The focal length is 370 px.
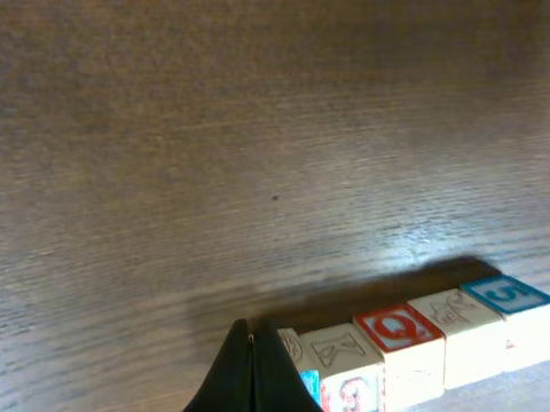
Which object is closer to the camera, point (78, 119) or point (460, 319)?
point (78, 119)

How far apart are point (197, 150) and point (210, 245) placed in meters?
0.040

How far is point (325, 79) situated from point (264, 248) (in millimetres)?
76

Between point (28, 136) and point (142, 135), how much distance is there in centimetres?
4.0

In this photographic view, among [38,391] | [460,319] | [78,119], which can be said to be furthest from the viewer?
[460,319]

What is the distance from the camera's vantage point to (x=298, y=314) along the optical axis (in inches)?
6.98

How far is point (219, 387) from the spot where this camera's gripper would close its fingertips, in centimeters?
3.2

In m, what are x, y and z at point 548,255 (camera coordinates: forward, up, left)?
(0.213, -0.028, -0.152)

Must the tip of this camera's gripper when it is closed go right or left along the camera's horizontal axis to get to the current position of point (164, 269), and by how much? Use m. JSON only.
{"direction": "left", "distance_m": 0.041}

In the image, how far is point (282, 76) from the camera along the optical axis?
0.485ft

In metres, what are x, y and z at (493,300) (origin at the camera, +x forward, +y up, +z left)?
(0.183, -0.046, -0.105)

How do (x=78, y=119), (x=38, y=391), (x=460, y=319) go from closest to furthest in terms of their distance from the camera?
(x=78, y=119), (x=38, y=391), (x=460, y=319)

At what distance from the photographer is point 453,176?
18.2 centimetres

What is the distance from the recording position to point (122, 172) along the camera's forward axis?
0.140 m

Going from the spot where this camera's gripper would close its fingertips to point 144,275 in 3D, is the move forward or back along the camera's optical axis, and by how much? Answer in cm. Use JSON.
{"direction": "forward", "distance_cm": 5.7}

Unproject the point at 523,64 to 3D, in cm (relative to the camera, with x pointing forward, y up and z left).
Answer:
(17.7, 6.6, -11.5)

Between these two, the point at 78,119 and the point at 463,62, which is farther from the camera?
the point at 463,62

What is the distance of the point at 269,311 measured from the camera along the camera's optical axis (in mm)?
173

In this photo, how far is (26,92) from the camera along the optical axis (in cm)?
12.4

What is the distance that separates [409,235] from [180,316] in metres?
0.114

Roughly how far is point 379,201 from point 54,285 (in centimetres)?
14.3

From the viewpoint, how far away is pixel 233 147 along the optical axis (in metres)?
0.149

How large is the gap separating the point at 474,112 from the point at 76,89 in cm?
17.0

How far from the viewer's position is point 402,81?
0.533 ft

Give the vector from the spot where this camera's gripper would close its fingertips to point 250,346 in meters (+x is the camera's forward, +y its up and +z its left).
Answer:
(-0.009, 0.001, 0.000)

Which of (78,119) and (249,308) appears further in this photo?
(249,308)

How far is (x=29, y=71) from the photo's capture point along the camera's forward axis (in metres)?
0.123
